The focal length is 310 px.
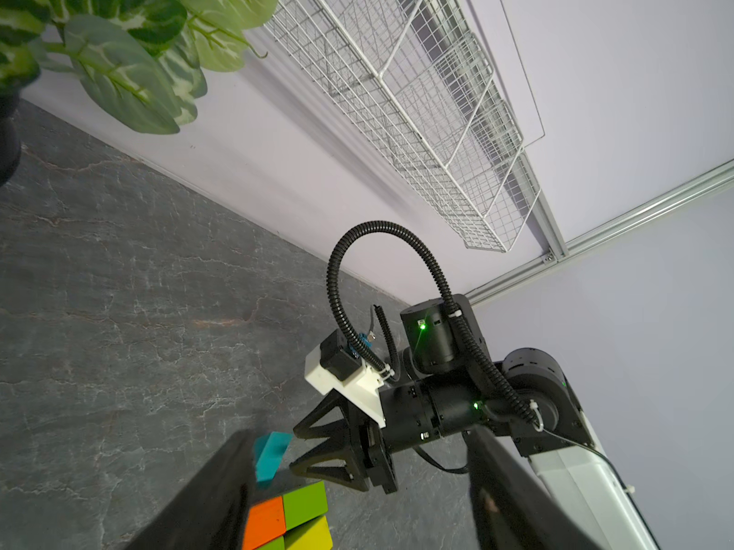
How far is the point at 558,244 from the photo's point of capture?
0.776 m

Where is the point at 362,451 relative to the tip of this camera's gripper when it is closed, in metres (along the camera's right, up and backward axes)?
(-0.001, -0.105, -0.195)

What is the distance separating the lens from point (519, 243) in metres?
0.795

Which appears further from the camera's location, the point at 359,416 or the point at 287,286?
the point at 287,286

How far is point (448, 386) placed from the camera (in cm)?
30.4

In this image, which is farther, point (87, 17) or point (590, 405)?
point (590, 405)

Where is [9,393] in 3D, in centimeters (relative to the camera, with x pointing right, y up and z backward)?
(-26.2, -8.2, -21.6)

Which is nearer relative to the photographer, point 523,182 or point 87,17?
point 87,17

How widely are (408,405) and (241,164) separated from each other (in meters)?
0.389

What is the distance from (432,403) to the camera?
0.986 feet

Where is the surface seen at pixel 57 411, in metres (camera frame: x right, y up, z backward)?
(-0.242, -0.099, -0.232)

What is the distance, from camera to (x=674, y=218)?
0.735 meters

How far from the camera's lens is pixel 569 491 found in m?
0.270

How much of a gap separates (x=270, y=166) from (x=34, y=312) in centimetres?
31.8

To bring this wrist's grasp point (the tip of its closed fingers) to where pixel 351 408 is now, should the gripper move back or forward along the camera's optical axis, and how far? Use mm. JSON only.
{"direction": "forward", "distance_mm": 204}

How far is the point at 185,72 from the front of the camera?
0.171 m

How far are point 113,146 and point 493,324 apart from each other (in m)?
0.895

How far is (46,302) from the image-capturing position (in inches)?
10.01

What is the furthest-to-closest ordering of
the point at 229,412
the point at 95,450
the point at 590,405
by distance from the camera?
the point at 590,405 > the point at 229,412 > the point at 95,450

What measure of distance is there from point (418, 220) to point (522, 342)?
1.467 ft

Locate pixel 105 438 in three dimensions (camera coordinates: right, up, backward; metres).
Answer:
(-0.216, -0.126, -0.248)

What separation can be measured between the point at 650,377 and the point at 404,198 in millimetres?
630

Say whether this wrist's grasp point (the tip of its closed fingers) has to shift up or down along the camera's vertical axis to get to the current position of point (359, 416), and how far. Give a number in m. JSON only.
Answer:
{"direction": "down", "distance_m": 0.077}

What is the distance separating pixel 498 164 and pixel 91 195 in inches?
22.21

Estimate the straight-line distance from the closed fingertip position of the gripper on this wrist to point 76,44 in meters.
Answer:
0.210

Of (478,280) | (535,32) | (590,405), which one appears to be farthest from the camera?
(478,280)

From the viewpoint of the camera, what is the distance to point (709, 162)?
0.676 m
